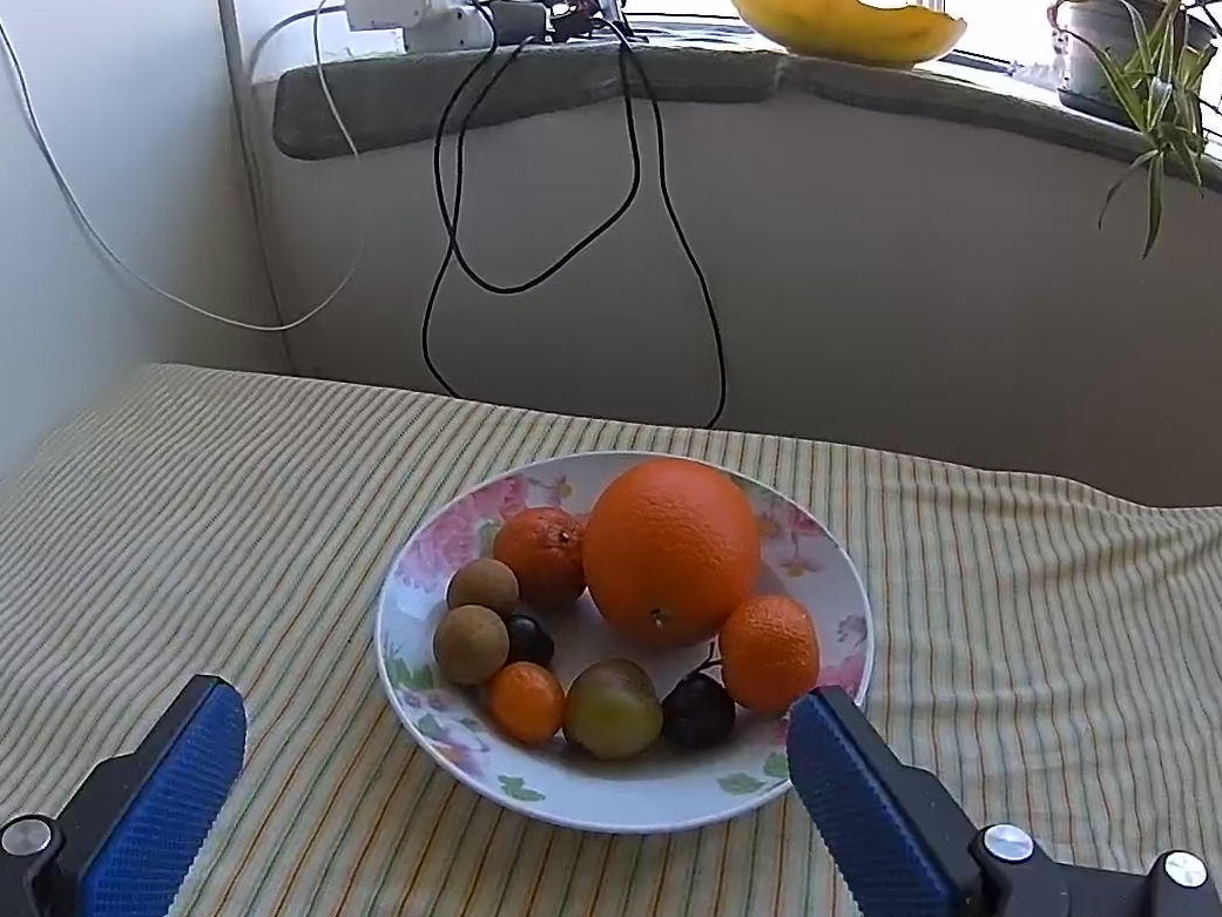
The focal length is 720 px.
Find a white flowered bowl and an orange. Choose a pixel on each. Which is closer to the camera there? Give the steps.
White flowered bowl: pixel (666, 789), depth ≈ 19.7 cm
Orange: pixel (672, 535), depth ≈ 22.3 cm
Comparison: 19.7 < 22.3
Closer to the camera: white flowered bowl
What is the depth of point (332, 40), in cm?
55.5
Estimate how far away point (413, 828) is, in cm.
21.2
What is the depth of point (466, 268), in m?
0.567
